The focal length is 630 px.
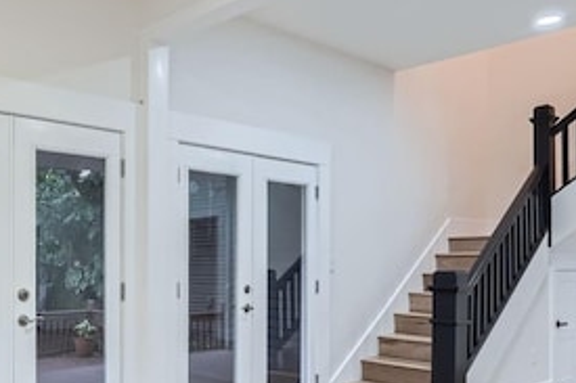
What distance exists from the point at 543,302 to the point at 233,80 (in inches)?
139

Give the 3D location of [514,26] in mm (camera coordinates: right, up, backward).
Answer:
(1569, 1163, -5309)

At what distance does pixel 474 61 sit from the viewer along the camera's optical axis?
762 centimetres

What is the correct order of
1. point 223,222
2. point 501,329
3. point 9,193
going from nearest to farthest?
1. point 9,193
2. point 223,222
3. point 501,329

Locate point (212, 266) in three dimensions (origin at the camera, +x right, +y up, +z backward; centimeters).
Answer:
(-55, -55, -454)

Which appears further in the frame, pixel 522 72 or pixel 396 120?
pixel 522 72

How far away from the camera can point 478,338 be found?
5185 mm

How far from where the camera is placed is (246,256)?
187 inches

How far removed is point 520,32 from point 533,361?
2791mm

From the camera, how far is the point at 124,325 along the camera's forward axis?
3810 millimetres

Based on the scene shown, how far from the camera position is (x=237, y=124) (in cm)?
474

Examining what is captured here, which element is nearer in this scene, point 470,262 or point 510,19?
point 510,19

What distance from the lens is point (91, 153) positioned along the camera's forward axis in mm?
3743

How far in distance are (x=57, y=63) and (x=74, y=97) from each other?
212 mm

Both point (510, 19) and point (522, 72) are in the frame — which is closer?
point (510, 19)

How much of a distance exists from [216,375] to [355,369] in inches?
63.3

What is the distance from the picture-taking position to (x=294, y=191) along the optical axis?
5.24 metres

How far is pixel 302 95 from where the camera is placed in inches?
211

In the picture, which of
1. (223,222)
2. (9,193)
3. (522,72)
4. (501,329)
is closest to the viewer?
(9,193)

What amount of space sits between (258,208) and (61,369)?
200cm

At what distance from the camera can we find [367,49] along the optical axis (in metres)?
5.69

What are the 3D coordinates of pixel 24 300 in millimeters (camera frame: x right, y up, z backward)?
(-1478, -606, -3295)

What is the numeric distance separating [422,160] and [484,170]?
1.32 metres
